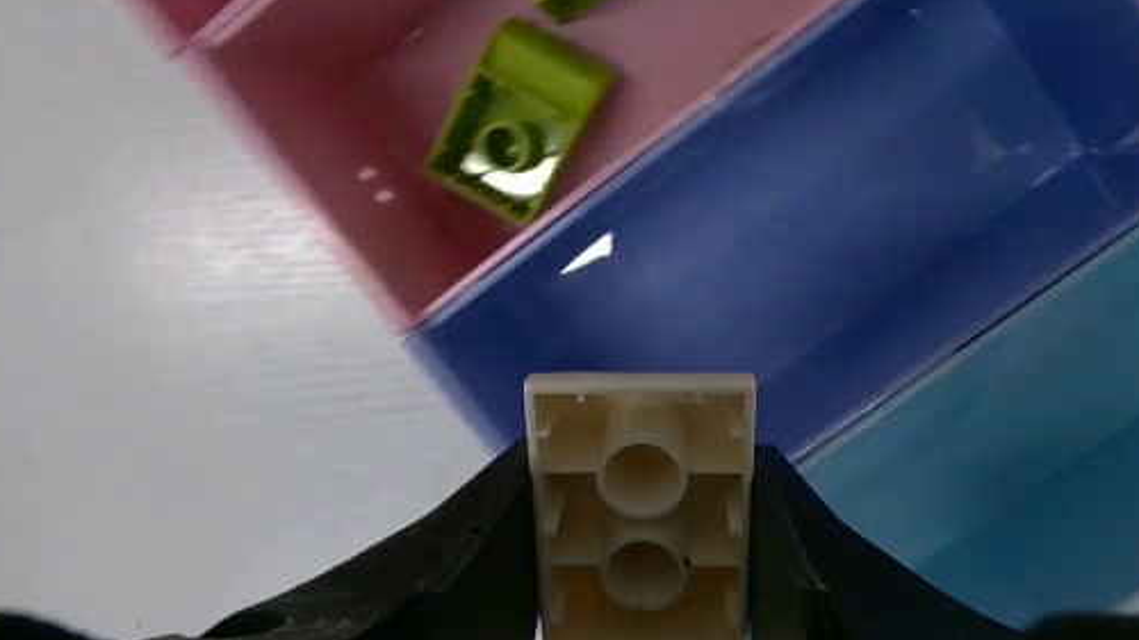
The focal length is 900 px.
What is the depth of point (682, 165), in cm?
25.4
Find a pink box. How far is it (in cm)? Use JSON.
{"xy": [345, 35], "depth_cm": 22.3}
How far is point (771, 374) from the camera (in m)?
0.265
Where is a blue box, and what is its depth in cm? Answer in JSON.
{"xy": [992, 110], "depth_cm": 25.0}
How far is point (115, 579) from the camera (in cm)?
28.6
